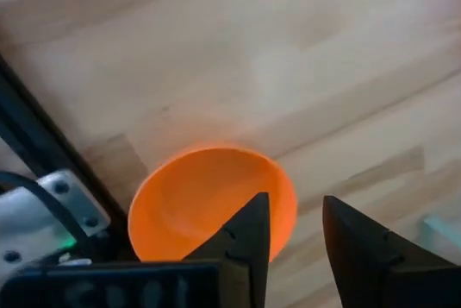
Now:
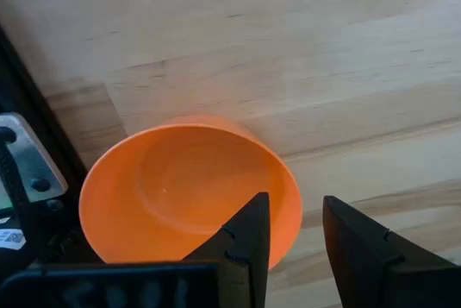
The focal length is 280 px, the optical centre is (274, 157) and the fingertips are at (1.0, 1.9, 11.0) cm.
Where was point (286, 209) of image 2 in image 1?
[284, 202]
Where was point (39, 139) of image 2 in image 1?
[84, 185]
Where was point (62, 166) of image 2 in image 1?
[103, 203]
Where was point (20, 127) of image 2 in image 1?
[71, 179]
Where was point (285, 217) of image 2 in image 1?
[283, 211]
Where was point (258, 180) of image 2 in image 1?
[258, 182]
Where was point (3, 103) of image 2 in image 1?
[54, 162]
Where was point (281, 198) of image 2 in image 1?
[278, 194]
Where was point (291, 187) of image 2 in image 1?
[286, 182]
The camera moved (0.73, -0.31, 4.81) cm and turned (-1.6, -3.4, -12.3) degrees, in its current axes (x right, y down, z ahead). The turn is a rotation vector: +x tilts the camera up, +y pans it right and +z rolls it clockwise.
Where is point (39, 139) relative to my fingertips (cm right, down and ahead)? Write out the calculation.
Match in image 1: (84, 185)
Lens distortion: small
With the camera's turn undone = (84, 185) rotated by (1.6, 3.4, 12.3) degrees = (107, 138)
Shift in x = 107 − 39 = 68 px
Pixels from centre = 107 − 274 = -167 px
Depth = (focal length × move right − pixels from centre × move ahead) / shift = (280 × 0.73 − (-167) × 4.81) / 68 = (204.4 − (-803.27)) / 68 = 1007.67 / 68 = 14.8 cm
Right of the camera ≈ -12.6 cm
Down from the camera ≈ -1.0 cm
From the fingertips = (right, down, depth) − fingertips = (-12.6, -1.0, 14.8) − (1.0, 1.9, 11.0) = (-13.6, -2.9, 3.8) cm
Between the fingers? no
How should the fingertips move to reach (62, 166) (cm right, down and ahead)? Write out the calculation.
Match in image 1: (103, 203)
Lens distortion: small
With the camera's turn undone = (103, 203) rotated by (1.6, 3.4, 12.3) degrees = (121, 159)
Shift in x = 121 − 62 = 59 px
Pixels from centre = 121 − 274 = -153 px
Depth = (focal length × move right − pixels from centre × move ahead) / shift = (280 × 0.73 − (-153) × 4.81) / 59 = (204.4 − (-735.93)) / 59 = 940.33 / 59 = 15.9 cm
Right of the camera ≈ -12.2 cm
Down from the camera ≈ 0.5 cm
From the fingertips = (right, down, depth) − fingertips = (-12.2, 0.5, 15.9) − (1.0, 1.9, 11.0) = (-13.2, -1.4, 4.9) cm
Between the fingers? no
